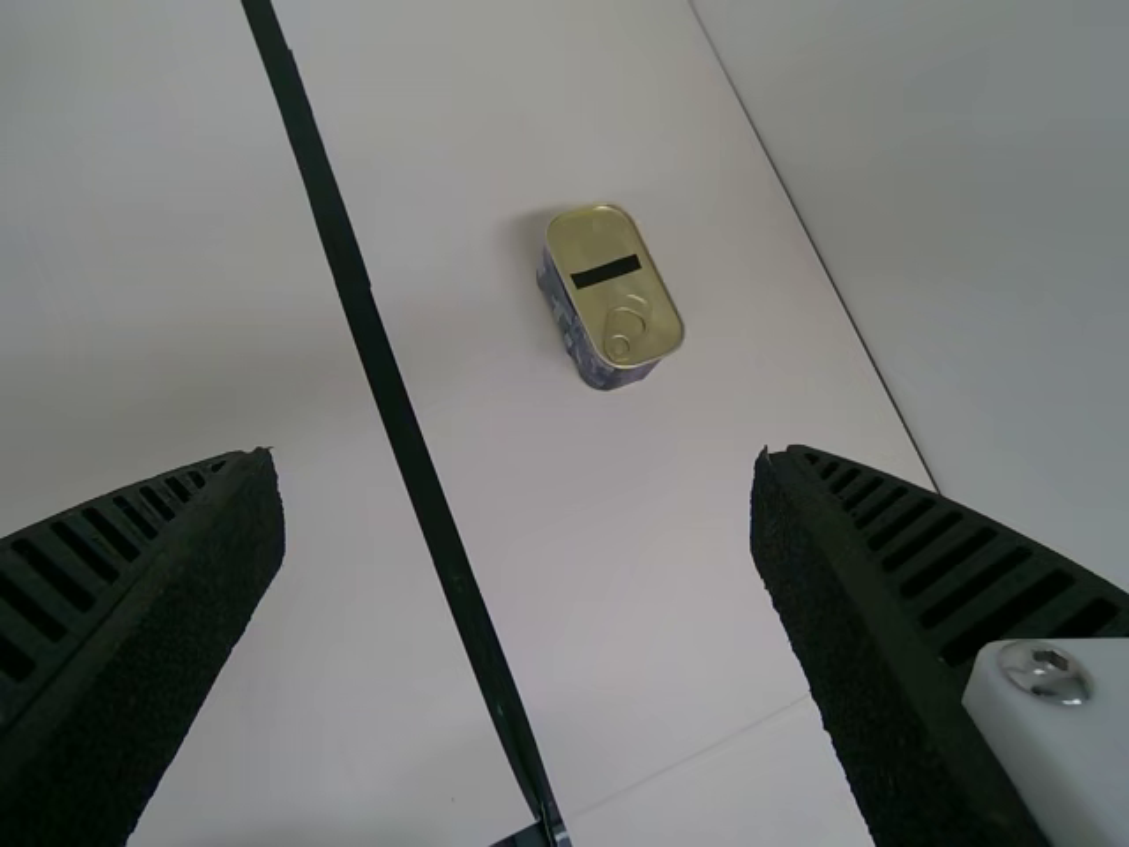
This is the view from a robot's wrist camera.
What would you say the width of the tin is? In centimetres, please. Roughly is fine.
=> 7 centimeters.
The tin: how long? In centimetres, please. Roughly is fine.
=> 11 centimeters.
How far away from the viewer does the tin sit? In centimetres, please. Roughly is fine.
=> 39 centimeters.
